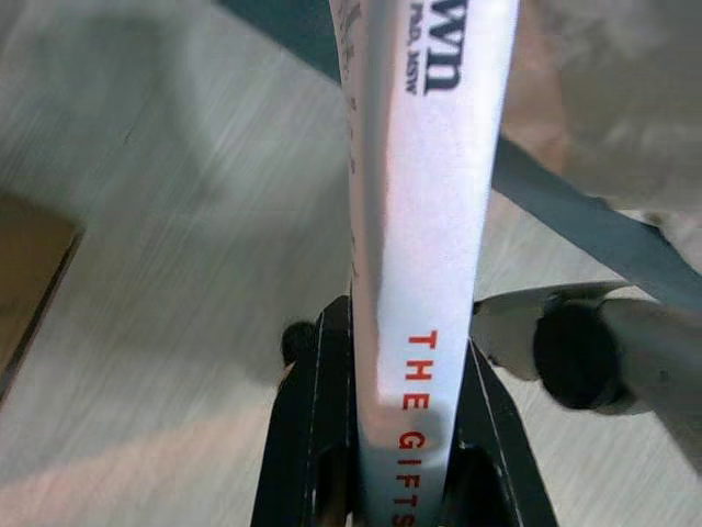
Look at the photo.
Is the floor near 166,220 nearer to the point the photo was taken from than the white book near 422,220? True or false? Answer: false
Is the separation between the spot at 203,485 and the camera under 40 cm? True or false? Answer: false
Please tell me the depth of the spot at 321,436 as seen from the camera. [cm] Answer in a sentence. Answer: The estimated depth of the spot at 321,436 from the camera is 6.5 cm.
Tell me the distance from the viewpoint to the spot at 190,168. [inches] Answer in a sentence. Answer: In camera coordinates, the spot at 190,168 has a depth of 24.9 in.
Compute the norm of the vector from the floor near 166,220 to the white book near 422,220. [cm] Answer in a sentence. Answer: The actual distance between the floor near 166,220 and the white book near 422,220 is close to 63.7 cm.
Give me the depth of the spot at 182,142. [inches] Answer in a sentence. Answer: From the viewpoint of this photo, the spot at 182,142 is 24.8 in away.
